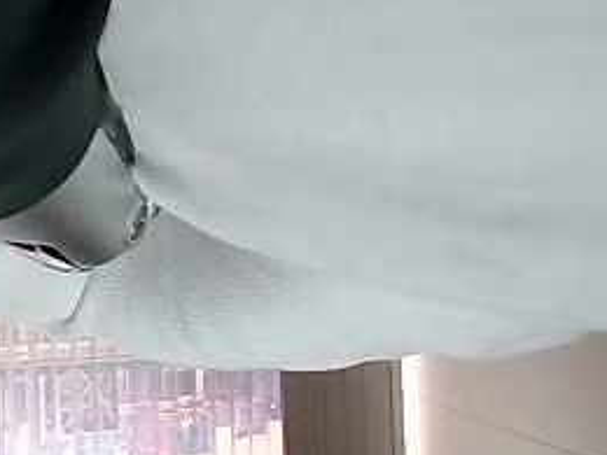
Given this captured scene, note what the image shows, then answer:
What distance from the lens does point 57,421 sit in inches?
61.35

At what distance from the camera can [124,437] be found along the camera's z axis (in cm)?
160.5

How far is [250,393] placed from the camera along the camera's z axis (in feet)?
5.58

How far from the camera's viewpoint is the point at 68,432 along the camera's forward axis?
156.6 centimetres

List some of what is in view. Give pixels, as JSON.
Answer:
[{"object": "pillow", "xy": [545, 15]}]
